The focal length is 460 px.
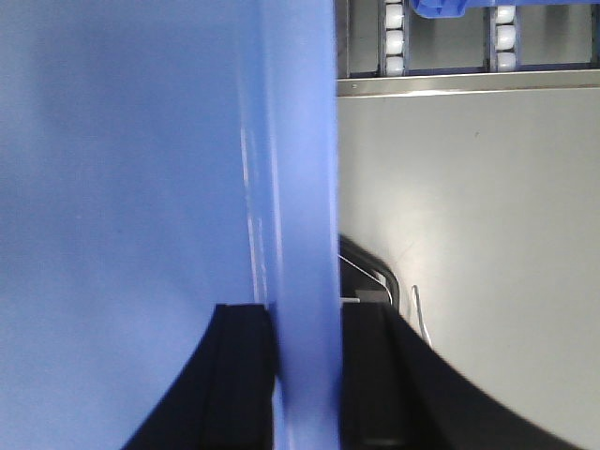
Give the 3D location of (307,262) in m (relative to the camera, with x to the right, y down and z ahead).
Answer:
(0.002, 0.012, 0.100)

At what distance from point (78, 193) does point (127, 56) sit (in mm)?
55

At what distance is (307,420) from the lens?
10.0 centimetres

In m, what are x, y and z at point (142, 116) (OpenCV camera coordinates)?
(-0.058, -0.035, 0.173)

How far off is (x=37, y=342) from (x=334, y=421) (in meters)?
0.139

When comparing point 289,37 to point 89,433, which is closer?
point 289,37

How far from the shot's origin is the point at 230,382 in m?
0.082

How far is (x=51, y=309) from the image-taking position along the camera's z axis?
0.181 meters

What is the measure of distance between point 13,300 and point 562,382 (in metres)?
1.096

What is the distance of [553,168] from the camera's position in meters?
0.937

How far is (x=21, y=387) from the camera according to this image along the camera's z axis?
0.614ft

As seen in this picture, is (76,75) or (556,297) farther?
(556,297)

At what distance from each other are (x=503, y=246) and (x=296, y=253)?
92.6 cm

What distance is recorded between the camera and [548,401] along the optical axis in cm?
100.2

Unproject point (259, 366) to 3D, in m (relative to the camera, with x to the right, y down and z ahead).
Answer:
(-0.007, 0.029, 0.086)

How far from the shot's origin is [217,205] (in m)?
0.180

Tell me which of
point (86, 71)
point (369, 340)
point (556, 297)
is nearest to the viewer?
point (369, 340)

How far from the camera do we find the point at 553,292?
941mm

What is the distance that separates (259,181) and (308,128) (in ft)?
0.275

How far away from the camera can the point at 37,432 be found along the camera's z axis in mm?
185

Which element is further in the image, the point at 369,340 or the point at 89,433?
the point at 89,433

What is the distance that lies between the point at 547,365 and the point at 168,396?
1.084m

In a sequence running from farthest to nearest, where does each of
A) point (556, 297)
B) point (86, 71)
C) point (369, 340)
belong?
point (556, 297) > point (86, 71) > point (369, 340)
